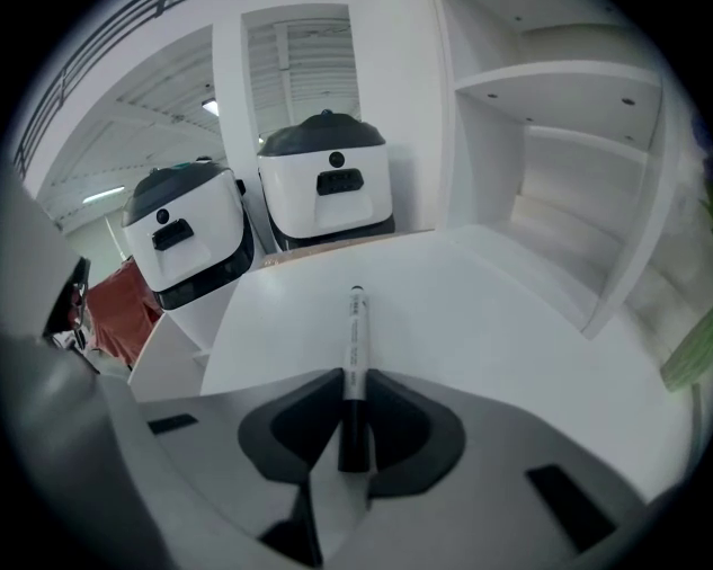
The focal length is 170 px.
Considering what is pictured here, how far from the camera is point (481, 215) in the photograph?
283mm

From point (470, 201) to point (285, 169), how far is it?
1.743ft

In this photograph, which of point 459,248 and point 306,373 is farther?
point 459,248

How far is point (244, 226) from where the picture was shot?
0.649m

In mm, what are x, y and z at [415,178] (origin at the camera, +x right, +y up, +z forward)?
(261, 476, 663)

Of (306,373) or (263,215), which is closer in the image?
(306,373)

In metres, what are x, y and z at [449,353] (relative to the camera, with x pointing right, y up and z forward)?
(0.072, -0.053, 0.116)

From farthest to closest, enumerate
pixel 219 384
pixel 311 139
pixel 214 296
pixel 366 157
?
pixel 214 296, pixel 366 157, pixel 311 139, pixel 219 384

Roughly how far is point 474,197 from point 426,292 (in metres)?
0.236

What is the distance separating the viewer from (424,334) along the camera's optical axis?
5.24 inches

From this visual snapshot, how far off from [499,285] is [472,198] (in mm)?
188

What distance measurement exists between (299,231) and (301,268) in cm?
39.8

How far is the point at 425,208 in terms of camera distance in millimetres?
665

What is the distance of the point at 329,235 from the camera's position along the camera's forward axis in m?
0.623

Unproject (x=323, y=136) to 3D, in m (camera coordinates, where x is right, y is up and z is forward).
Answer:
(-0.104, 0.473, 0.436)

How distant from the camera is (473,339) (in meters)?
0.120

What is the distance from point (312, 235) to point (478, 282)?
0.549m

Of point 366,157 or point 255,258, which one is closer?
point 366,157

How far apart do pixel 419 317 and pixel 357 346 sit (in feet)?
0.210

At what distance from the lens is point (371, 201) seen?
60.4 centimetres

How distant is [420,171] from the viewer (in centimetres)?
61.2

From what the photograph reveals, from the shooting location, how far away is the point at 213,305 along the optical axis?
599 millimetres

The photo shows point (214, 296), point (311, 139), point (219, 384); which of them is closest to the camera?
point (219, 384)
